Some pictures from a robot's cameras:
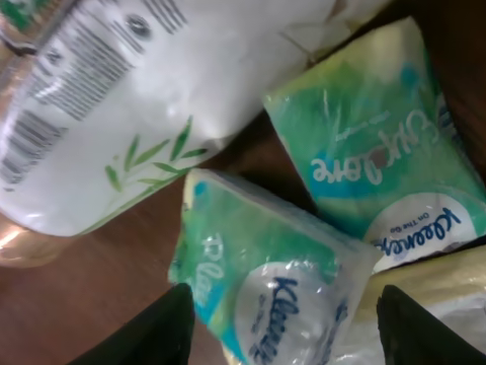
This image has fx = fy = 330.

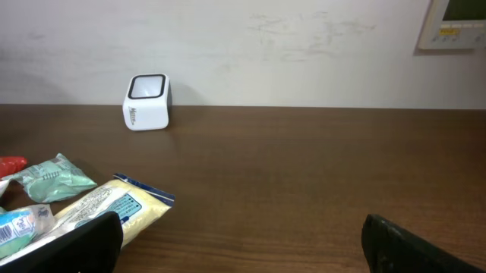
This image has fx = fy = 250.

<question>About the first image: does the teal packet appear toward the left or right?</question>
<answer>Right</answer>
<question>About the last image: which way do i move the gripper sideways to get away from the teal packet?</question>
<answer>Right</answer>
